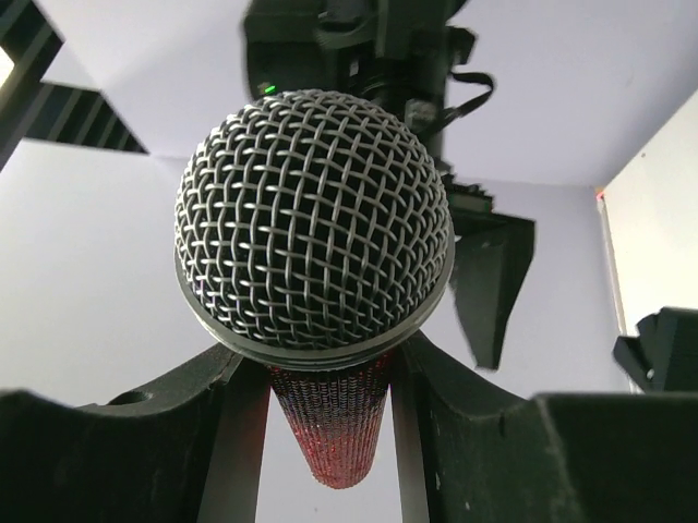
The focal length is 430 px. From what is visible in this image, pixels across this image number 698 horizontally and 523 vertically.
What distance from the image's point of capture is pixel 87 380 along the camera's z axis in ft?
2.396

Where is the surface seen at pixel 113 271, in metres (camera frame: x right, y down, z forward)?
(-0.460, 0.010, 0.819)

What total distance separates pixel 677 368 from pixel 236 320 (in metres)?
0.194

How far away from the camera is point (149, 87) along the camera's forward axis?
76.4cm

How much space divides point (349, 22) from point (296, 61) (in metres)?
0.039

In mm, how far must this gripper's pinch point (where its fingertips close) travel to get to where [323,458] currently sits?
54

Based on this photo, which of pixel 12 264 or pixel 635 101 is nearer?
pixel 635 101

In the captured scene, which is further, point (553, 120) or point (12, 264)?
point (12, 264)

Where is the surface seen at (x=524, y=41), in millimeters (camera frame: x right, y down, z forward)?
(248, -324, 609)

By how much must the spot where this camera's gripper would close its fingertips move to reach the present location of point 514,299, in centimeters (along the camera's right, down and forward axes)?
(9.3, -0.1, 7.8)

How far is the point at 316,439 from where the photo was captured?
0.140 m

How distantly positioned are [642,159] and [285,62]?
2.295 ft

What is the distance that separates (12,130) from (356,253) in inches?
84.69

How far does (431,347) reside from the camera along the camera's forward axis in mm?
106

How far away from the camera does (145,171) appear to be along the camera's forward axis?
36.21 inches

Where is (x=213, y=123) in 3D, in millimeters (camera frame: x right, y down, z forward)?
(-272, -281, 833)

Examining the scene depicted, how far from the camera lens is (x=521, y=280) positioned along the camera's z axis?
0.229m

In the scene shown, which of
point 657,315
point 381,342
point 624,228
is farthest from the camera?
point 624,228

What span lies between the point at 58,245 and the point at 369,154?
3.177 ft

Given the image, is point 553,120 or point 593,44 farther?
point 553,120

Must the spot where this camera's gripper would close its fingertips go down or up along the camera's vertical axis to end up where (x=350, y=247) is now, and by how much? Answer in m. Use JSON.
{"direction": "up", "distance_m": 0.022}

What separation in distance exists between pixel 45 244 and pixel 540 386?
97.1 centimetres

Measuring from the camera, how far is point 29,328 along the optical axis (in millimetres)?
770

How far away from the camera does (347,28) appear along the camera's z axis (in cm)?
22.9

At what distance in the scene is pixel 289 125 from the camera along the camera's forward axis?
75 millimetres

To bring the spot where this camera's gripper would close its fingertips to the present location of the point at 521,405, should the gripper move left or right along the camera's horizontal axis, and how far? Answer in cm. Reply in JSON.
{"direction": "right", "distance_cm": 2.3}

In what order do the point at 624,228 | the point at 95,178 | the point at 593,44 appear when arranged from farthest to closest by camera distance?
the point at 95,178 → the point at 624,228 → the point at 593,44
